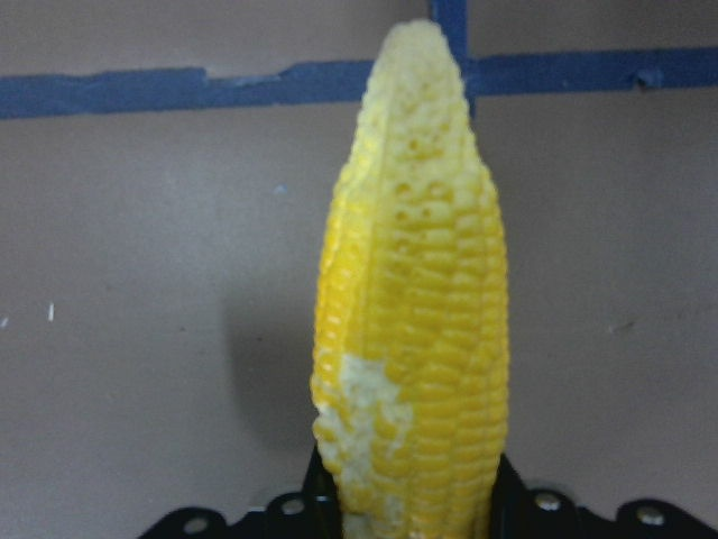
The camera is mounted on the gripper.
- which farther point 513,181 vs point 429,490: point 513,181
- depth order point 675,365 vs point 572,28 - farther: point 675,365
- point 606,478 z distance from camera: 0.19 m
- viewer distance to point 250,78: 0.16 m
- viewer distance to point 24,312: 0.17 m
